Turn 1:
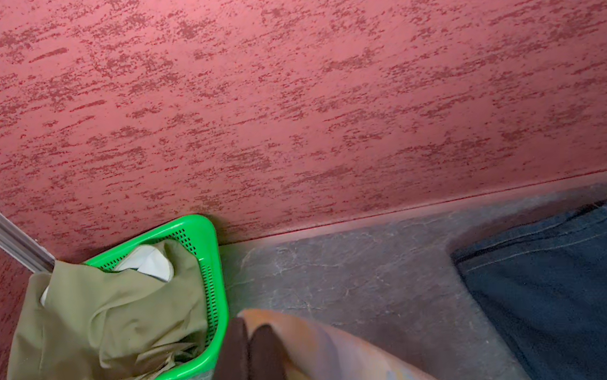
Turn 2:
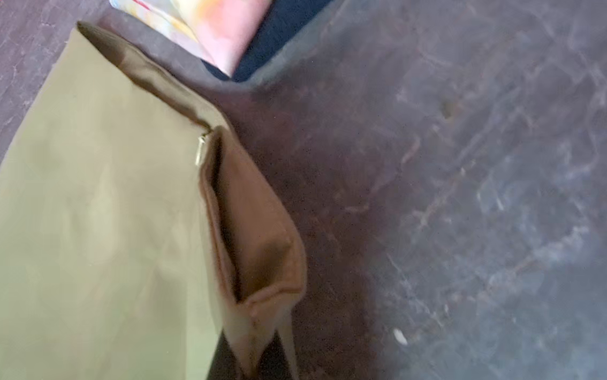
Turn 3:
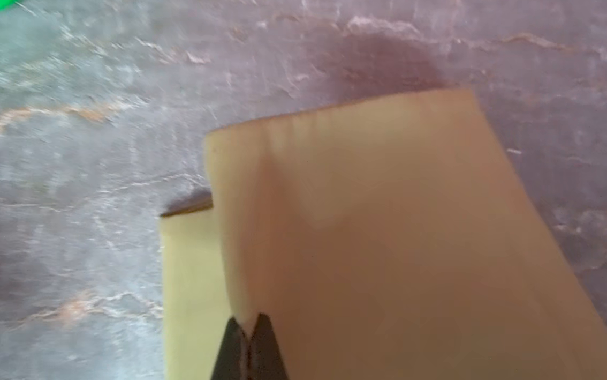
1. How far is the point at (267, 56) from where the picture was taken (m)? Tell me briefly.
About 0.197 meters.
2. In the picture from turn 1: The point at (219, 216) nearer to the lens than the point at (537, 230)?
No.
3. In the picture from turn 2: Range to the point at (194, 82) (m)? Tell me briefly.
0.227 meters or so.
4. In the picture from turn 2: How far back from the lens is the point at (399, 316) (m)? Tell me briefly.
Close to 0.180 meters.
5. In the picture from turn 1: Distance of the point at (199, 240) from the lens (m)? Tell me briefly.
It's 0.692 meters away.
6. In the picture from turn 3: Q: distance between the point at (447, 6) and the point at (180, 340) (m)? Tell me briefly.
It comes to 0.216 meters.
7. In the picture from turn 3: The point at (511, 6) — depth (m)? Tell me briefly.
That's 0.205 meters.
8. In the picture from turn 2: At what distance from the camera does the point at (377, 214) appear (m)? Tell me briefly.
Somewhere near 0.186 meters.
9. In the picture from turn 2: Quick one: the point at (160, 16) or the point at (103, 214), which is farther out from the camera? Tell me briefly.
The point at (103, 214) is deeper.
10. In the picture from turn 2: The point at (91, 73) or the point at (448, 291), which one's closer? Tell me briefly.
The point at (448, 291) is nearer.
